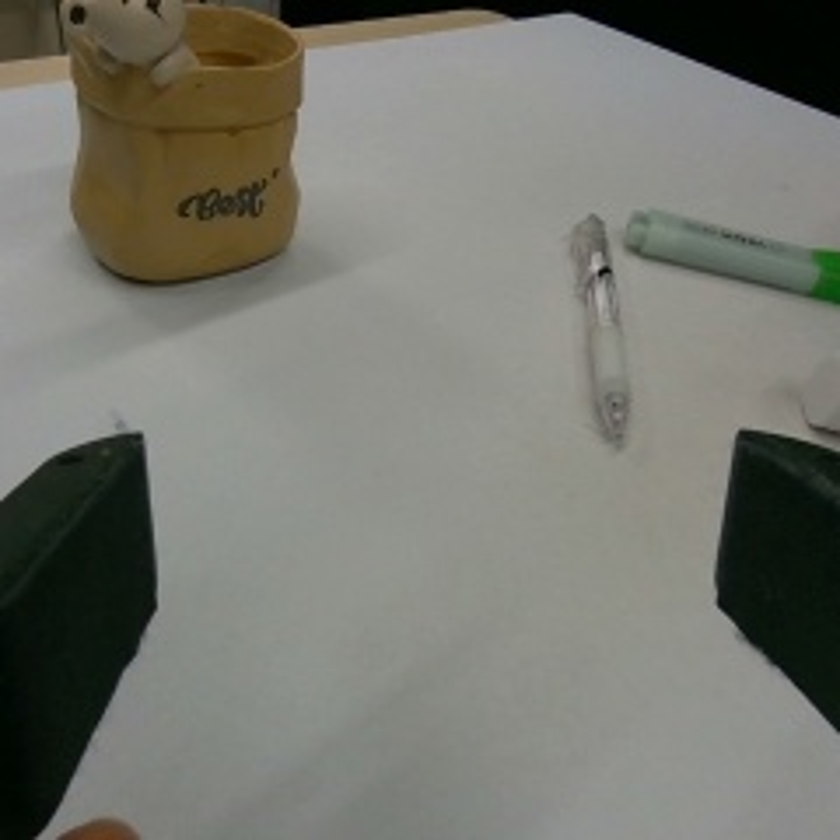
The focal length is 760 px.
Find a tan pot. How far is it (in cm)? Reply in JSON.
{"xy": [183, 201], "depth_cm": 25.6}
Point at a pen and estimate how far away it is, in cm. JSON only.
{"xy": [593, 246], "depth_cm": 33.7}
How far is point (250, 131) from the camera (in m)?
0.253
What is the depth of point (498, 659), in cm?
17.9
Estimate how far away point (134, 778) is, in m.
0.149
